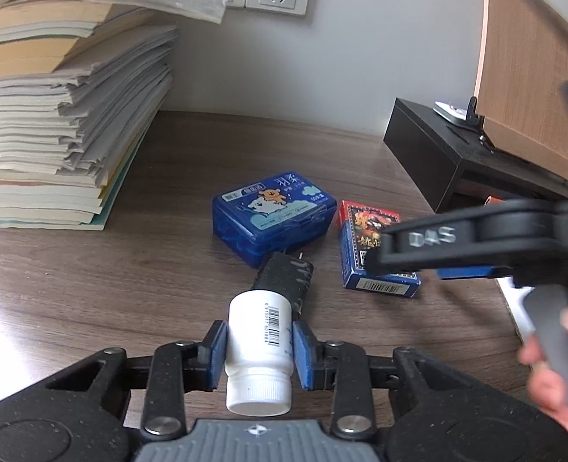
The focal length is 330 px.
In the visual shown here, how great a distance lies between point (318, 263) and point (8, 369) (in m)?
0.238

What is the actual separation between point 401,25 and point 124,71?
0.401 meters

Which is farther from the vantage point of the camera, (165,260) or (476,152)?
(476,152)

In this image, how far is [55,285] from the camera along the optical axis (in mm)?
187

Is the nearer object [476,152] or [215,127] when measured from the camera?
[476,152]

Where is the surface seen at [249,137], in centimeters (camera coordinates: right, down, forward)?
(-4.4, -12.3, 41.4)

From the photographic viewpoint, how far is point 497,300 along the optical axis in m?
0.264

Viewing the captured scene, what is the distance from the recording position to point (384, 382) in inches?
3.61

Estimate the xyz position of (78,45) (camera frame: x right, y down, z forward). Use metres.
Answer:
(-0.126, -0.121, 0.152)

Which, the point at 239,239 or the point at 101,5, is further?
the point at 239,239

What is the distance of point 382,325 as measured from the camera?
220mm

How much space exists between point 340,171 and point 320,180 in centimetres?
4.0

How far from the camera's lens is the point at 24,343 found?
149 mm

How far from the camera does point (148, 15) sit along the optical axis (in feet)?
1.025

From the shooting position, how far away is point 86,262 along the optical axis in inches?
8.28

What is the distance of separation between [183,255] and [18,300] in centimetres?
13.2

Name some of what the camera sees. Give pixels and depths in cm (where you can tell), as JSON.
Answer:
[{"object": "white bottle", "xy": [258, 344], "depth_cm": 13.0}, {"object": "wood board", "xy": [530, 73]}, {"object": "blue box", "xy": [273, 222], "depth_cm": 23.2}, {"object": "brown desk", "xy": [65, 279], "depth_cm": 19.4}]

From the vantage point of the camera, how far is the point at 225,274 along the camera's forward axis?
0.754 ft
